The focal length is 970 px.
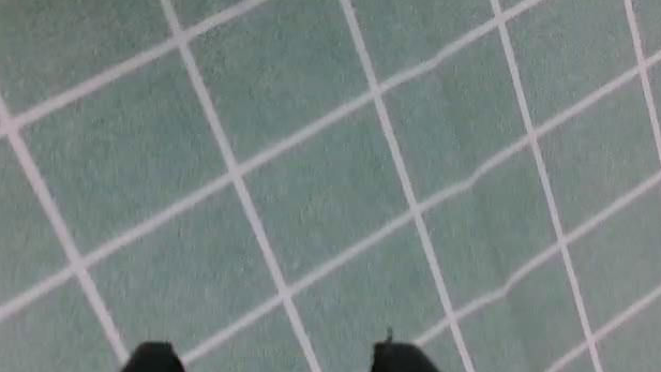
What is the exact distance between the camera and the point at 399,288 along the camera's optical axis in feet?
0.998

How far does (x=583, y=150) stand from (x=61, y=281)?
17.8 cm

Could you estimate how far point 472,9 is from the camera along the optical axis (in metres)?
0.296

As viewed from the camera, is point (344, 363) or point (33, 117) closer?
point (33, 117)

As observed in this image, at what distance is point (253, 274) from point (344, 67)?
6.5 centimetres

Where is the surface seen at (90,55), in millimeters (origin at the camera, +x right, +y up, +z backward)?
(-61, 33, -241)

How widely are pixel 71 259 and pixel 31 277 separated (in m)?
0.011

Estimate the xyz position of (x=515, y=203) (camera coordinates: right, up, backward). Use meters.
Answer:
(0.060, -0.006, -0.321)

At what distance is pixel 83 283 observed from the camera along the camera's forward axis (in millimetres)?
252

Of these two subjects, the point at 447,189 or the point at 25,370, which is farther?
the point at 447,189

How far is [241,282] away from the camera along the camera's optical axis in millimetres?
276

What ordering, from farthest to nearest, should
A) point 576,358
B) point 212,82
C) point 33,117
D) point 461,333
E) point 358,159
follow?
point 576,358
point 461,333
point 358,159
point 212,82
point 33,117

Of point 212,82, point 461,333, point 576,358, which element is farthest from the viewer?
point 576,358

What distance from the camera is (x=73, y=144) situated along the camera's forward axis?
0.244 meters

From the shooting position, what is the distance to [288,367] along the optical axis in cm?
29.0

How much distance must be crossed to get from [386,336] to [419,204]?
1.69 inches

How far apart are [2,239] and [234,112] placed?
0.070 meters

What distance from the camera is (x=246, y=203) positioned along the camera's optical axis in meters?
0.271

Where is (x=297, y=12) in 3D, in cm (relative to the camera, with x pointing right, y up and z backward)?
(-0.9, 4.8, -26.7)

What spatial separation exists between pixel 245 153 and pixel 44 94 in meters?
0.059

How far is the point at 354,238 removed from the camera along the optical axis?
11.50 inches

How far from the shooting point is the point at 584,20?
318 mm
